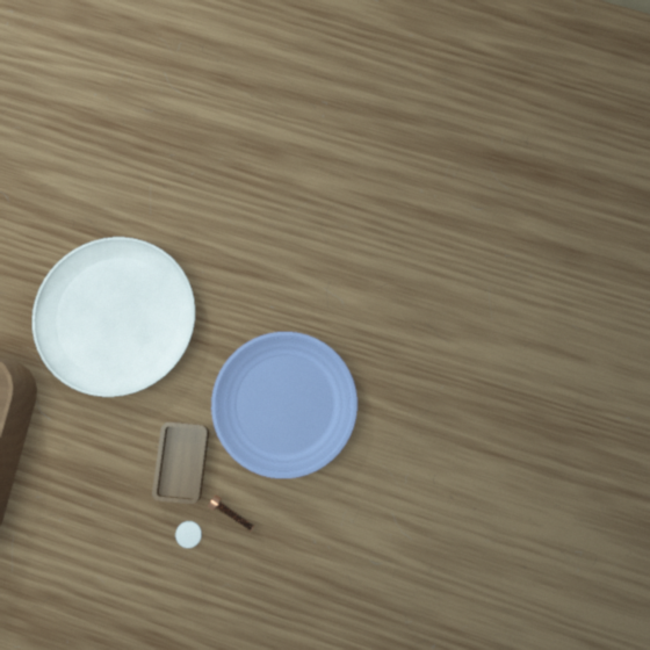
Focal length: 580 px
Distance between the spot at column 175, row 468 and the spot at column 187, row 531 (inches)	2.2 in
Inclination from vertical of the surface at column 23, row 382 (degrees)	0 deg
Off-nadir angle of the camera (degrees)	10 deg
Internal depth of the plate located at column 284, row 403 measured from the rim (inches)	0.4 in
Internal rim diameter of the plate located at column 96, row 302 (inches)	5.7 in
